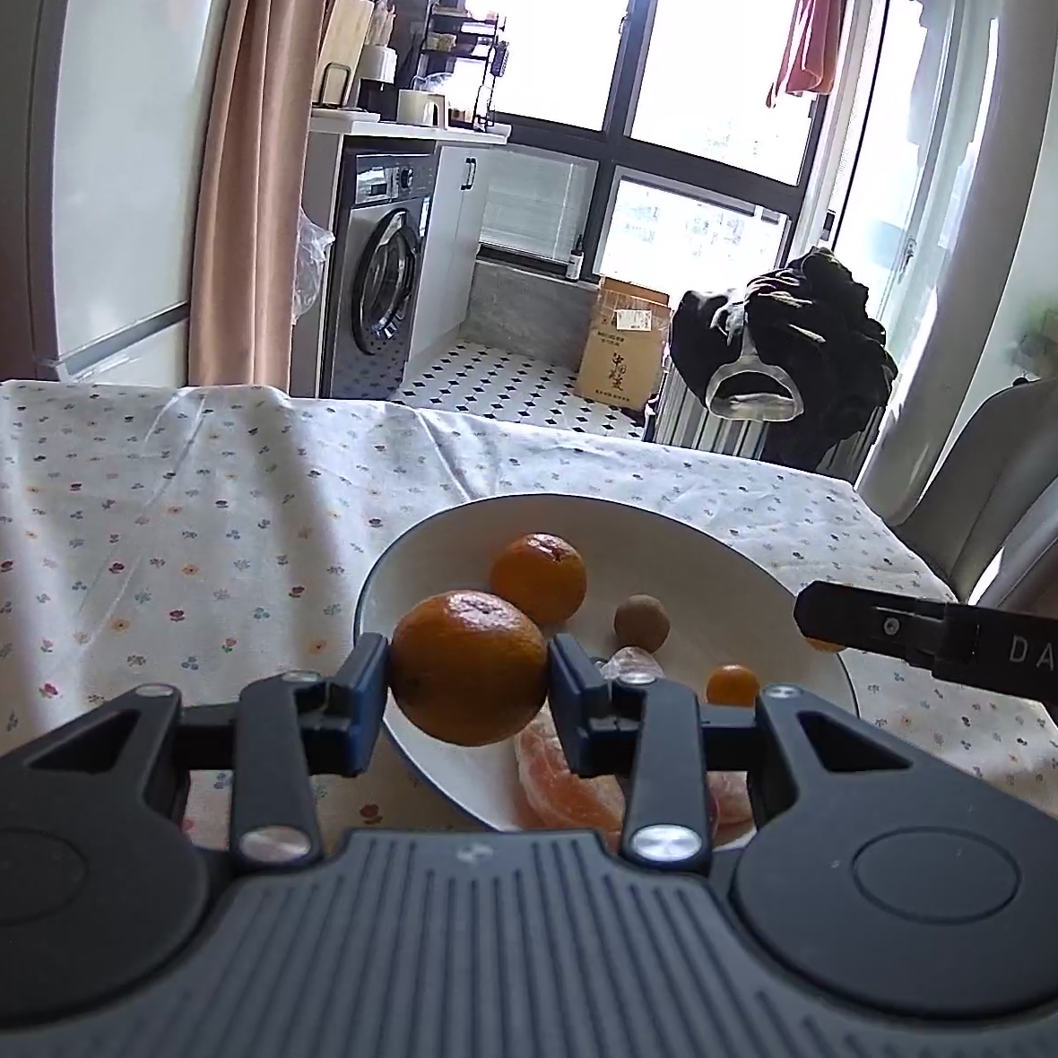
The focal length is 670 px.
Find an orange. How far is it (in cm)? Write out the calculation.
Position in the image: (540, 570)
Opposite edges: (505, 548), (581, 605)
Apparent size = √((581 - 505)² + (605 - 548)²) = 95 px
True size ≈ 4.2 cm
Distance from the camera = focal length · true size / apparent size = 670 · 4.2 / 95 = 29.6 cm
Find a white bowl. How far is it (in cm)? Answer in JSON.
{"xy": [729, 611], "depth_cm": 29.5}
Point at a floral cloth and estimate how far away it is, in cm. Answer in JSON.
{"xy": [72, 545], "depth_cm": 28.1}
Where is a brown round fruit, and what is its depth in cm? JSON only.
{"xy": [639, 622], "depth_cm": 27.7}
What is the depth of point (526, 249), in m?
2.693
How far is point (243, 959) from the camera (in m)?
0.043
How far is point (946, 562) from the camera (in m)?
0.986
